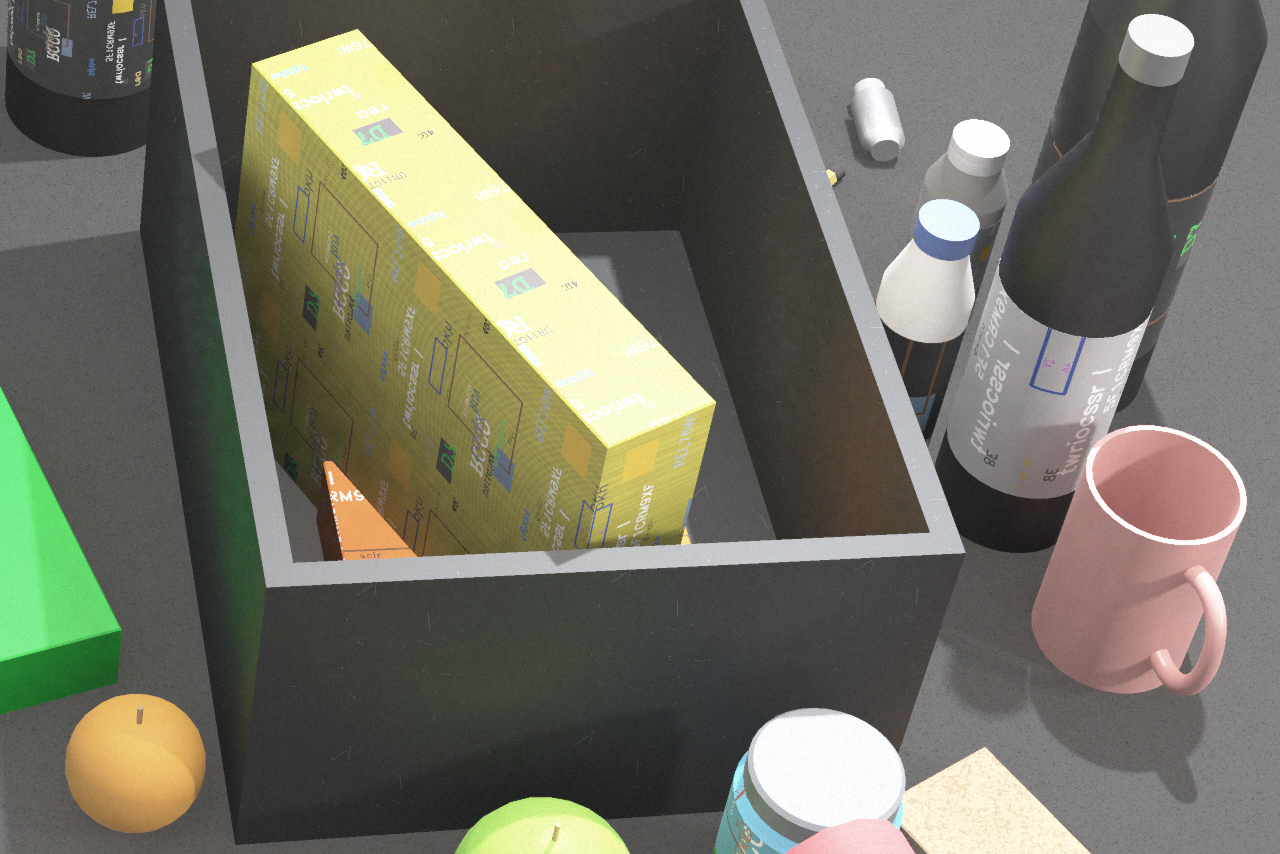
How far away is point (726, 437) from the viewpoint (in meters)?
1.693

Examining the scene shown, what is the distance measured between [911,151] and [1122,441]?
34.0 centimetres

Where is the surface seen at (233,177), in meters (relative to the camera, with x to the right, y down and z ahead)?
(-0.207, -0.127, 1.706)

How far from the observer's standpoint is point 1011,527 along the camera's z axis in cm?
165.9

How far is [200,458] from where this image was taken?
1.534 m

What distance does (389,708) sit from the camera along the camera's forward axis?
142.2cm

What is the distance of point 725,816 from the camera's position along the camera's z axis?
4.709 feet

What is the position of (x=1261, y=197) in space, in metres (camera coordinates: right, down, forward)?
(0.354, -0.131, 1.904)

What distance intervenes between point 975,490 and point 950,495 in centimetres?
2.0

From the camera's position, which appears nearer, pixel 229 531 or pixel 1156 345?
pixel 229 531

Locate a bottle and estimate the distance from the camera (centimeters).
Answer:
(1066,310), 155.7 centimeters

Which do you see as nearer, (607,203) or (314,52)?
(314,52)

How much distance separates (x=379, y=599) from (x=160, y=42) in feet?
1.252

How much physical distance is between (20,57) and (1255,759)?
2.376 feet

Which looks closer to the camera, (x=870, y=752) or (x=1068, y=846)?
(x=870, y=752)

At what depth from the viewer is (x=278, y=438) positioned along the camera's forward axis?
5.314 ft

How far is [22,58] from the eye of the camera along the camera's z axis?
1741 mm

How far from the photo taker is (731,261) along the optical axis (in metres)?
1.706
